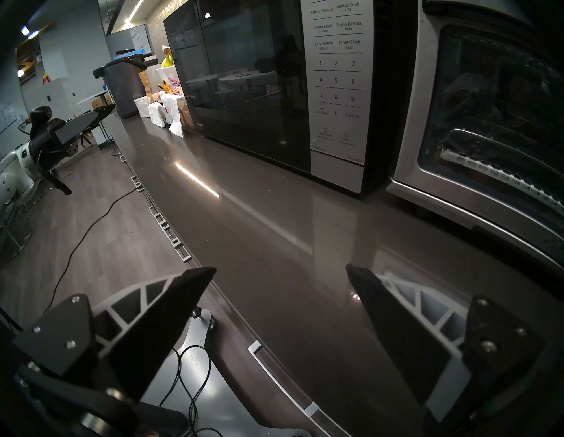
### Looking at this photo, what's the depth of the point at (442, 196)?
0.193 m

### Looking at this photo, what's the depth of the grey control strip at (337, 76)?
0.212 m

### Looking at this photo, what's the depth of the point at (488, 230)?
0.166 m

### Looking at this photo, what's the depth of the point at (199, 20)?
0.317 m

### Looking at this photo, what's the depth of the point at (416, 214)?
0.255 m

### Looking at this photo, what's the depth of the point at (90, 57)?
3.089 m

